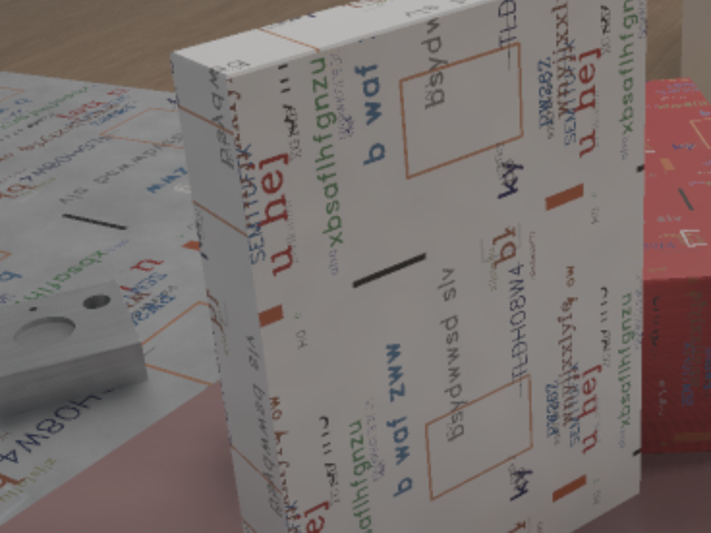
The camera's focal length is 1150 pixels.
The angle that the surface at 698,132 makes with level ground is 0°.
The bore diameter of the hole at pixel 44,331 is 2.9cm.
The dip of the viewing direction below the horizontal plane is 28°.
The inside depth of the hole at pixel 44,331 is 0.3cm.
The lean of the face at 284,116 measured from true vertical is 0°.
